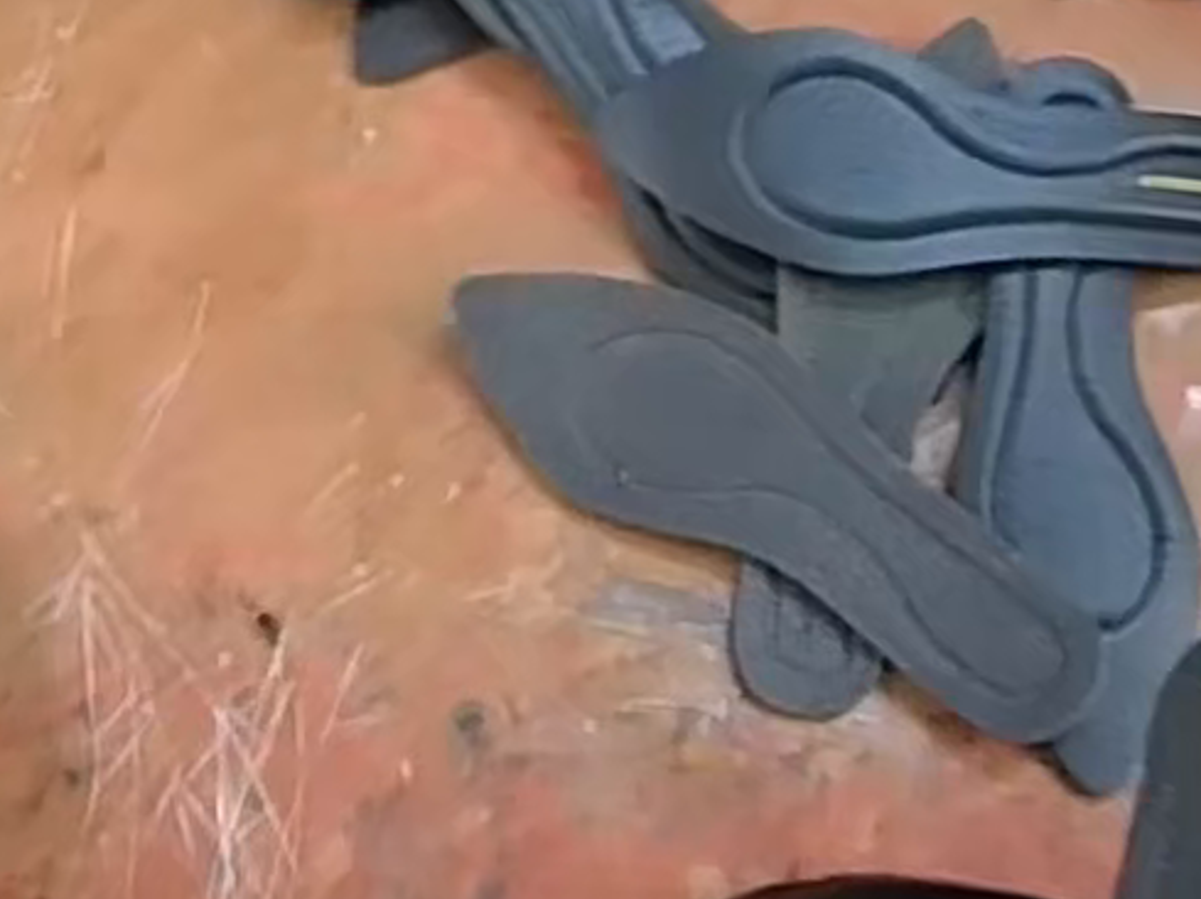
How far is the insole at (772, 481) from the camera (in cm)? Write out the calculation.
Endpoints: (499, 276), (1026, 747)
Real span ~ 22.8 cm
Span in the image = sqrt((1026 - 499)**2 + (747 - 276)**2) = 707 px
Focal length ~ 1730 px
Depth = focal length * real span / span in the image = 1730 * 22.8 / 707 = 55.8 cm
